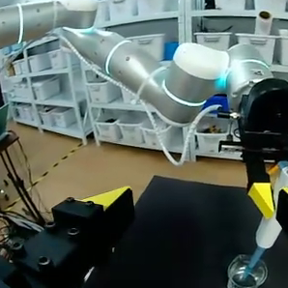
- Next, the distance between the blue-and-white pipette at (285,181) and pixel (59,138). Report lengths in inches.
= 121.4
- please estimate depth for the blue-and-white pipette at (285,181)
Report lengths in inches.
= 6.1
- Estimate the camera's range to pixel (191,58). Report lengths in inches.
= 13.1
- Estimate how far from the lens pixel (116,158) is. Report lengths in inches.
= 87.6
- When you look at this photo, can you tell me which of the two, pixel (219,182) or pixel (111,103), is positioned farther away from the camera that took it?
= pixel (111,103)
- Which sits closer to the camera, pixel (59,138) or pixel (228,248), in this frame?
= pixel (228,248)
